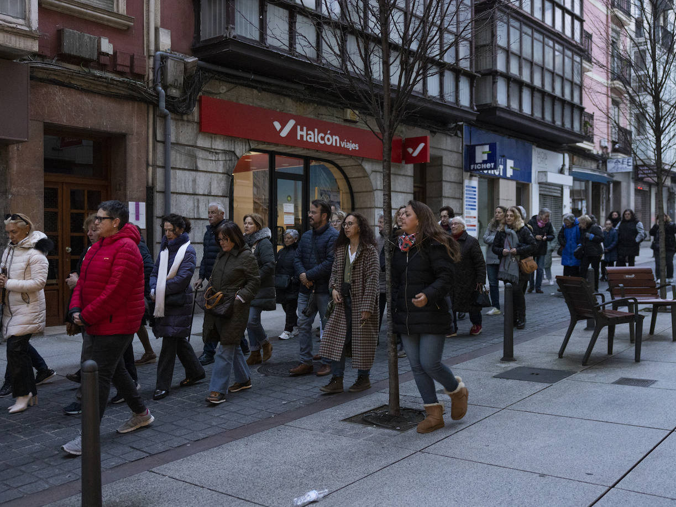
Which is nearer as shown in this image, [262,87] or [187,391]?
[187,391]

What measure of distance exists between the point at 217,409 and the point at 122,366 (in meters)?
1.10

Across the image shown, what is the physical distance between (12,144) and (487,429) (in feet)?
25.6

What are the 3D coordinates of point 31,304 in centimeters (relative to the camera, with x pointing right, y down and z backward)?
(-270, 45, -580)

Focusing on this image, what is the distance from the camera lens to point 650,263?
23209 millimetres

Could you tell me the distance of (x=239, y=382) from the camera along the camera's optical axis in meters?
6.50

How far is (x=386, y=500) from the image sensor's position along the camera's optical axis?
12.3ft

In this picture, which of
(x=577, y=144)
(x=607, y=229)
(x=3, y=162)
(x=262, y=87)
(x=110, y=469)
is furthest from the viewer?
(x=577, y=144)

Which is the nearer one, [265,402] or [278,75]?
[265,402]

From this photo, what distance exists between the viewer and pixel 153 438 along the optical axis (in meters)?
5.06

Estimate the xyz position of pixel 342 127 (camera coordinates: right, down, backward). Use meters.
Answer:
(0.11, -2.82, -14.88)

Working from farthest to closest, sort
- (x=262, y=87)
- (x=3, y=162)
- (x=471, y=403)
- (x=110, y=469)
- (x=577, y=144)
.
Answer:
1. (x=577, y=144)
2. (x=262, y=87)
3. (x=3, y=162)
4. (x=471, y=403)
5. (x=110, y=469)

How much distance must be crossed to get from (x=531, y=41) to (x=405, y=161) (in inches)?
287

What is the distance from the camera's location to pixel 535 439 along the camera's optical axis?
4.74 metres

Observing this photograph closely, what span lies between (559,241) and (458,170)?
4.96m

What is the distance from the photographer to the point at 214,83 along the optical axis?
12.1 meters

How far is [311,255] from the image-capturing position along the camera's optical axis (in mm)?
7568

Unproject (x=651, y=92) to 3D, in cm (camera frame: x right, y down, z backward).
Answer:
(546, -280, -1158)

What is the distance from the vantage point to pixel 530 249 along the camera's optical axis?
10000 millimetres

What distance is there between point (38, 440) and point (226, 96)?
8534 mm

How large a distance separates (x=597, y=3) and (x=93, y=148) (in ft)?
74.7

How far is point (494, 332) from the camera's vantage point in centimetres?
1002

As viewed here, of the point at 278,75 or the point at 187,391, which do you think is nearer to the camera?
the point at 187,391
